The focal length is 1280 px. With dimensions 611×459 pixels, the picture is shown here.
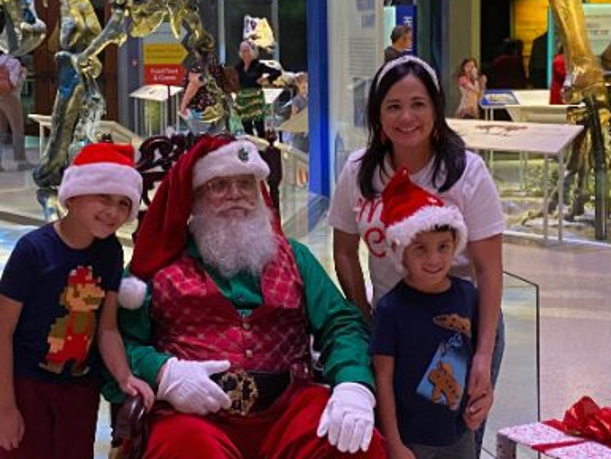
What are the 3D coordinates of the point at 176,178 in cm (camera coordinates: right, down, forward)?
(-32, -13, 322)

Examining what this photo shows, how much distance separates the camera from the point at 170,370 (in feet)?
9.70

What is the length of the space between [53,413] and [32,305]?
285 mm

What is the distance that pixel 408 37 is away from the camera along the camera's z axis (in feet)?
34.2

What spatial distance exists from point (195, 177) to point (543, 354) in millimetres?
3259

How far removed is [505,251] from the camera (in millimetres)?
8866

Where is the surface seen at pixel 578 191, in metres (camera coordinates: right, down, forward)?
(1.99, -0.28, 9.38)

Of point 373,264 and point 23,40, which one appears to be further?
point 23,40

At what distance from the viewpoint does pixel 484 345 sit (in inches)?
127

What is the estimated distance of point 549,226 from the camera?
9585 millimetres

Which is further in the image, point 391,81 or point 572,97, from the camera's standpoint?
point 572,97

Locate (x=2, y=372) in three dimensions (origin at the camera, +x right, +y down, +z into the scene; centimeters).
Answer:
(-70, 33, 298)

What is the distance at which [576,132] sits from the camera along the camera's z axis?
29.0 ft

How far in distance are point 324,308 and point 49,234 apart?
28.1 inches

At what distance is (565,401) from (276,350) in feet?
8.06

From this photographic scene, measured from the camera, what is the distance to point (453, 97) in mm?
16238

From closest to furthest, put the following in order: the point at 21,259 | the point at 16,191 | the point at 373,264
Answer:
1. the point at 21,259
2. the point at 373,264
3. the point at 16,191

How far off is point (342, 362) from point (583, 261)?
5.71 metres

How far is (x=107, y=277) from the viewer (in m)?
3.11

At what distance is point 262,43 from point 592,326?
4931mm

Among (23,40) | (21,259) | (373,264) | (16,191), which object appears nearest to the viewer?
(21,259)

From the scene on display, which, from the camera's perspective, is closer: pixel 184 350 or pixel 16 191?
pixel 184 350

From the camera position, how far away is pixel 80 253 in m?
3.08
